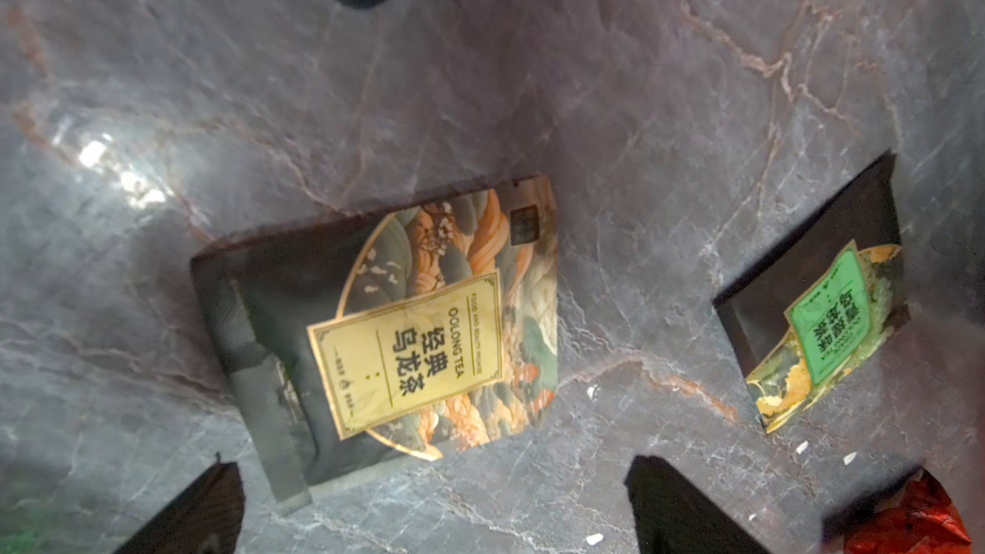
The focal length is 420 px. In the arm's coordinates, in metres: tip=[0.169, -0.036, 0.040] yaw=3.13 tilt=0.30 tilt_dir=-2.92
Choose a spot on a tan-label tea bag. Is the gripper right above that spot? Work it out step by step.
Tan-label tea bag: at (394, 331)
Where the gripper would land: (408, 392)
Error right in the image ≈ -0.003 m
Error up in the image ≈ 0.021 m
Image right, in the arm's axes = (cos(yaw), sin(yaw)) = (cos(3.13), sin(3.13)) = (-1.000, 0.012)
Image up, in the arm's axes = (-sin(yaw), cos(yaw)) = (-0.012, -1.000)
Move = error right * image right + error up * image up = -0.003 * (-1.000, 0.012) + 0.021 * (-0.012, -1.000) = (0.003, -0.021) m
Target = tip + move = (0.169, -0.036) + (0.003, -0.021) = (0.172, -0.057) m
Length of the move = sqrt(0.003^2 + (-0.021)^2) = 0.021 m
Lined up (within 0.02 m)? 0.021 >= 0.02, so no
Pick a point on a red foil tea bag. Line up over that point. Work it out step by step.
Red foil tea bag: at (907, 552)
Where the gripper would land: (408, 392)
Error right in the image ≈ 0.260 m
Error up in the image ≈ -0.147 m
Image right, in the arm's axes = (cos(yaw), sin(yaw)) = (cos(3.13), sin(3.13)) = (-1.000, 0.012)
Image up, in the arm's axes = (-sin(yaw), cos(yaw)) = (-0.012, -1.000)
Move = error right * image right + error up * image up = 0.260 * (-1.000, 0.012) + (-0.147) * (-0.012, -1.000) = (-0.258, 0.150) m
Target = tip + move = (0.169, -0.036) + (-0.258, 0.150) = (-0.089, 0.114) m
Length of the move = sqrt((-0.258)^2 + 0.150^2) = 0.298 m
Lined up to begin with (within 0.02 m)? 0.298 >= 0.02, so no
